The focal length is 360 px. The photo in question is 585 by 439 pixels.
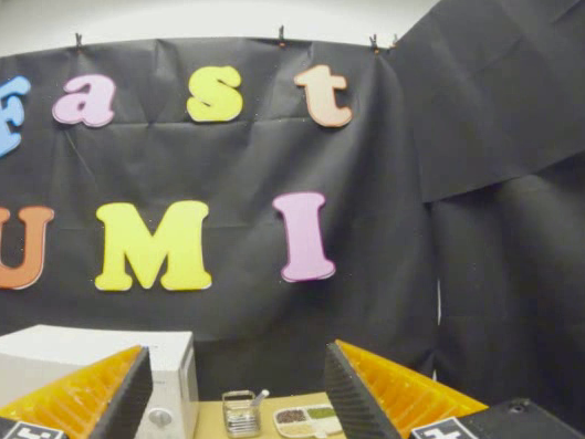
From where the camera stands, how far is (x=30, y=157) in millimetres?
914

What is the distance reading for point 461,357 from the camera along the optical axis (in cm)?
91.4

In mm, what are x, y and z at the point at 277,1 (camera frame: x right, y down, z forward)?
(-18, -1151, 1373)

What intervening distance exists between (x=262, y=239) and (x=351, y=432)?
93.5 centimetres

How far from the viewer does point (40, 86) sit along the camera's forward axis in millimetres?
949

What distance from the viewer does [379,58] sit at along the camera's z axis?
1282 mm

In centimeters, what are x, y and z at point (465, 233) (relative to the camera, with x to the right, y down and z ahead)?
(52.3, 5.2, 97.7)

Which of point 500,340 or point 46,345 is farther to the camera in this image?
point 500,340

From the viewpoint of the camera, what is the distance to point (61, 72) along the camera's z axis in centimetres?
98.4

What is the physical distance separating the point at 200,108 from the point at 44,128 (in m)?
0.551

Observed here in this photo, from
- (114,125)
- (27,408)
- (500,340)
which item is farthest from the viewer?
(114,125)

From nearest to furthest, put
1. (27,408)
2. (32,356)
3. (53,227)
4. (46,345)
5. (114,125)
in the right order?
(27,408) → (32,356) → (46,345) → (53,227) → (114,125)

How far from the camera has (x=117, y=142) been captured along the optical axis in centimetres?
100.5

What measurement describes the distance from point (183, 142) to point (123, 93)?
31.2cm

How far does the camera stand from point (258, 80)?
1156 mm

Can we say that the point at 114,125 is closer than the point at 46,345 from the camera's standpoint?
No

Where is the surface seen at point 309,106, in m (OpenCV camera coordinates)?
(0.068, -0.432, 1.155)

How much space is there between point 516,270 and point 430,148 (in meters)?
0.541

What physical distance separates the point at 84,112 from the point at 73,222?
435 mm

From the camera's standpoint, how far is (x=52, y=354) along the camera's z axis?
20.70 inches

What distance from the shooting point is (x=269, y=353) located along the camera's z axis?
3.189ft

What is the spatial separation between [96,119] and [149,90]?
0.217 meters

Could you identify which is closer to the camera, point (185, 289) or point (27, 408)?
point (27, 408)
